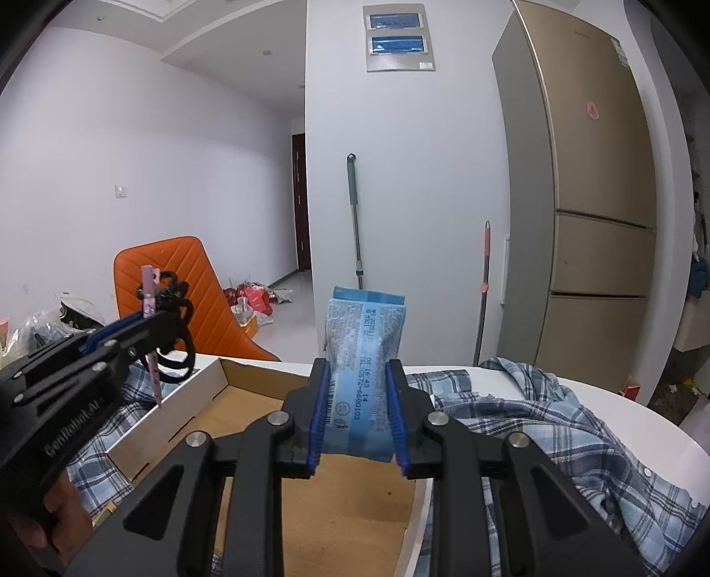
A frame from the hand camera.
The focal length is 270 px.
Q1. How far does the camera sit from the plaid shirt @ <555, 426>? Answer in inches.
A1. About 6.0in.

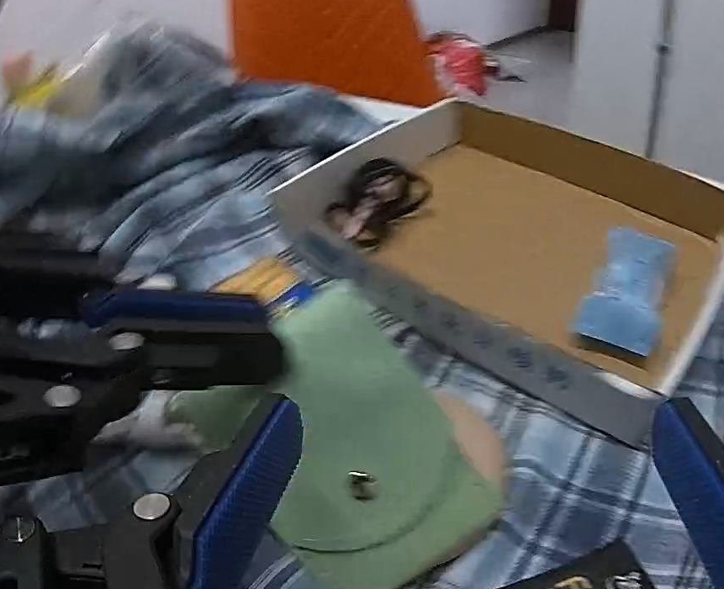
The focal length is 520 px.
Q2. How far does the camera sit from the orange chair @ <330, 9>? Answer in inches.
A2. About 34.6in.

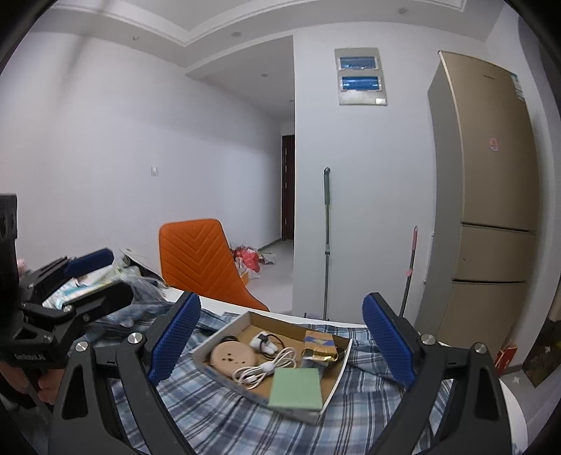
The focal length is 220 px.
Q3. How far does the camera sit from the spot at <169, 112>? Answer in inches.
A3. About 66.9in.

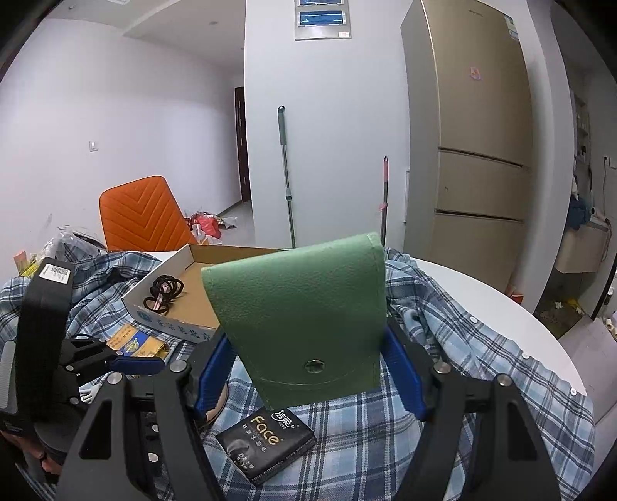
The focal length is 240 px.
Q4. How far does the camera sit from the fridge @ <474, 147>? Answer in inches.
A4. About 26.5in.

